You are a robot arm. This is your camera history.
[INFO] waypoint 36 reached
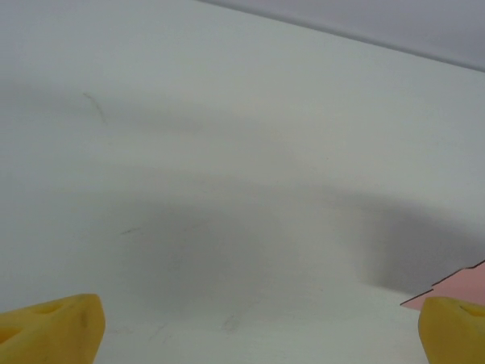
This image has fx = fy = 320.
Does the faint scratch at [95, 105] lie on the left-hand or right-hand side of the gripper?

Left

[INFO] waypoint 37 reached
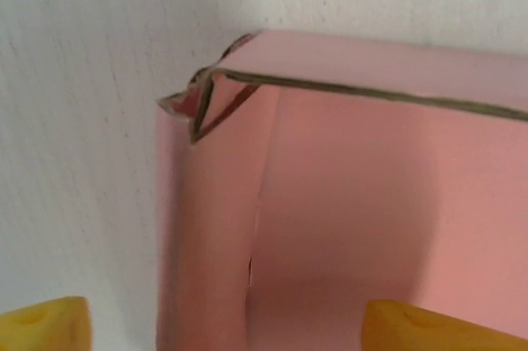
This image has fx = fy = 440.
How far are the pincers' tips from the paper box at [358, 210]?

About 0.037 meters

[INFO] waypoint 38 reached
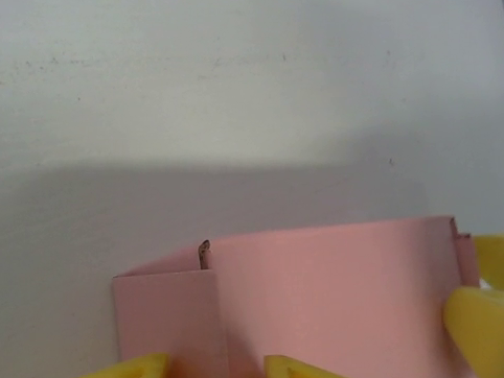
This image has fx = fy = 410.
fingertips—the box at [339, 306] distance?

About 0.042 meters

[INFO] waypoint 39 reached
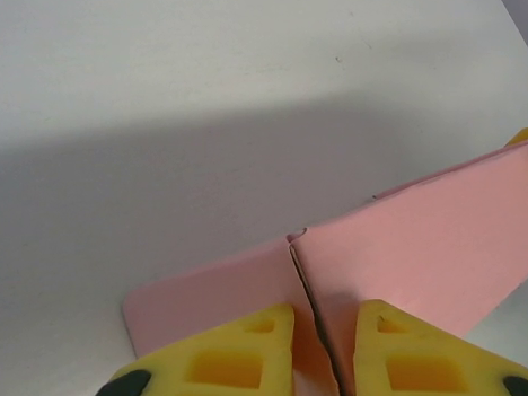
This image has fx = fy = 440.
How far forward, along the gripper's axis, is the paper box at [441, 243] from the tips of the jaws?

About 0.025 meters

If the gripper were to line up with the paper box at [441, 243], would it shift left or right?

Right

